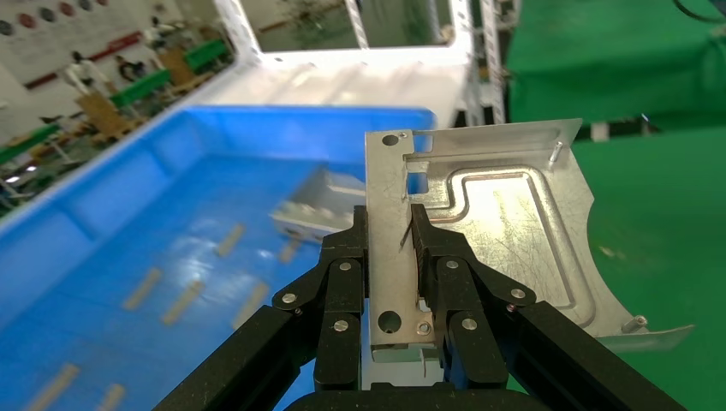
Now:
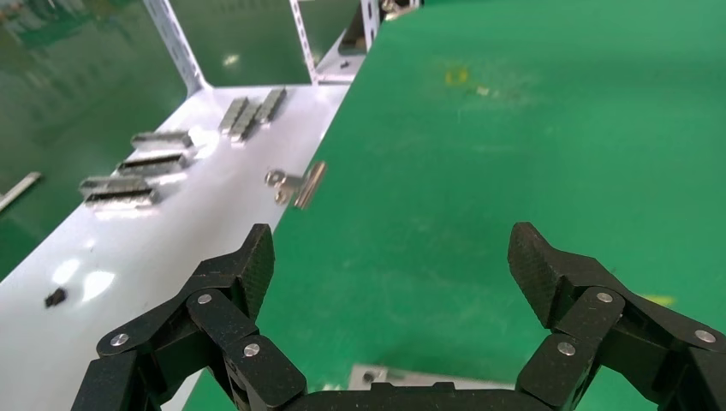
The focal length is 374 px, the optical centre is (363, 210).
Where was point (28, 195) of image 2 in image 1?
hidden
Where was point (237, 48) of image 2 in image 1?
hidden
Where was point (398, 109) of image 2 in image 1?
hidden
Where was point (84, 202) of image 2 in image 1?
hidden
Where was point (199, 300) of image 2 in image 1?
on the gripper
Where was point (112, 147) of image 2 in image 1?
hidden
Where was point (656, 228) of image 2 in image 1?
out of view
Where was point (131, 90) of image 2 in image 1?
hidden
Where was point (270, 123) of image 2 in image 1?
hidden
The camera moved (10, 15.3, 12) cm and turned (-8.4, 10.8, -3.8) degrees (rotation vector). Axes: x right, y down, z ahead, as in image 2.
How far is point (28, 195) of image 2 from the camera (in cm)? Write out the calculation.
Same point in image 1: hidden, so can't triangulate
Depth ≈ 200.9 cm
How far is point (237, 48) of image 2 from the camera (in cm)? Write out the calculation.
Same point in image 1: hidden, so can't triangulate
Depth ≈ 285.8 cm
